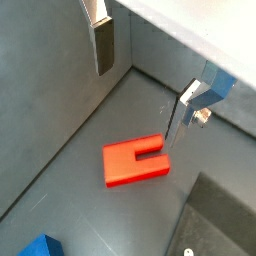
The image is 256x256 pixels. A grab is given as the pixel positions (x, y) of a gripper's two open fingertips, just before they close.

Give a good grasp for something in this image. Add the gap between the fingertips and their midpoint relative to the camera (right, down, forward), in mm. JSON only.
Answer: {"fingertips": [[130, 138], [140, 190]], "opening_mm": 73, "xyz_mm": [17, 42, 261]}

